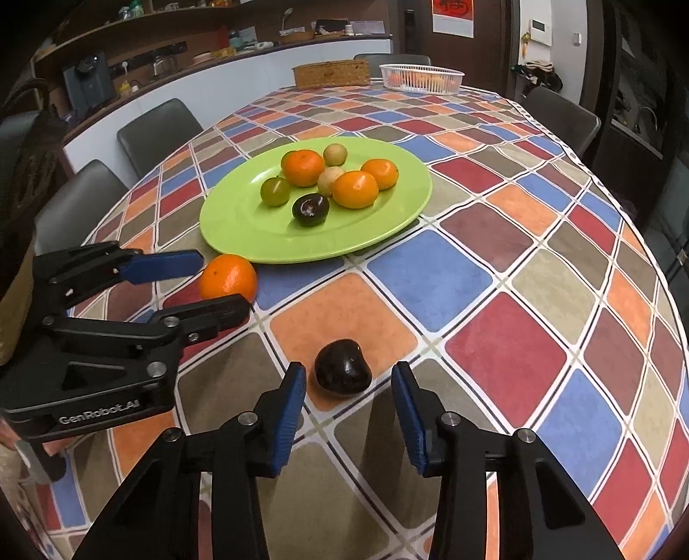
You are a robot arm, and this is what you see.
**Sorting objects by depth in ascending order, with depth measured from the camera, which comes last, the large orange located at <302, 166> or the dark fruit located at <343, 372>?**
the large orange

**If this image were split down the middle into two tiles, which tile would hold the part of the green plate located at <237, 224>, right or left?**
left

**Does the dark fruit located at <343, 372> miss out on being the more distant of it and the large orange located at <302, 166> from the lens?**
yes

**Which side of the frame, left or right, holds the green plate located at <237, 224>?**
left

